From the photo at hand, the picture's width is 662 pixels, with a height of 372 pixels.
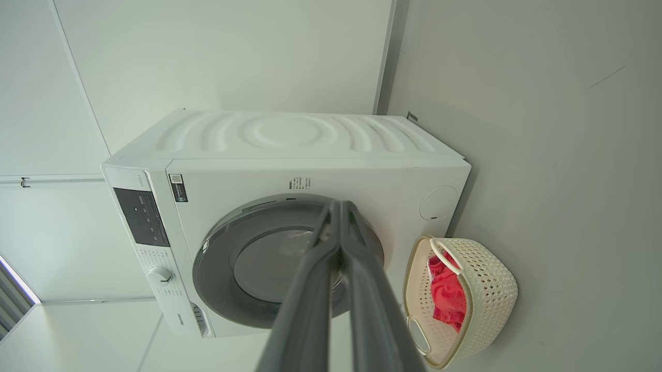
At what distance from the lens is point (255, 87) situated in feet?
2.531

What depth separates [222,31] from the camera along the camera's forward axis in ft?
2.240

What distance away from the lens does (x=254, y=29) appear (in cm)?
69.5

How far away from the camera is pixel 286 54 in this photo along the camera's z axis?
0.735 metres

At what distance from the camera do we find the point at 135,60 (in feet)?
2.264

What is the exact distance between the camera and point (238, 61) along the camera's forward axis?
2.382 feet

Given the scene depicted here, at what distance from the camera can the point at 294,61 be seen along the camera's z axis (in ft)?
2.462

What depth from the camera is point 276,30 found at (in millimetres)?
705
